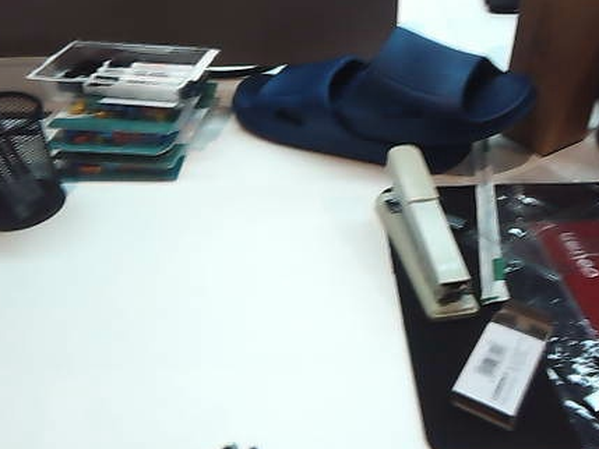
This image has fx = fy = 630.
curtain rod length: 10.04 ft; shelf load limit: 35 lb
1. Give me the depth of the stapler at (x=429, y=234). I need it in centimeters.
47.6 cm
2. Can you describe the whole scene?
A white surface takes up much of the view, with a mesh cup and a stack of clear and green cases at the left and dark blue slide sandals at the back. On the right, a cream stapler and a small box with a barcode label rest on something flat and black, near clear plastic wrapping and a red item.
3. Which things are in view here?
Stapler, small box, blue slides, stacked cases, mesh cup, plastic wrapping
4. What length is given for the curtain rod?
The curtain rod's length is given as 10.04 ft.
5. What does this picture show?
It shows a white tabletop with a stapler, a small box, a pair of blue slides, a stack of cases and a mesh cup around its edges.
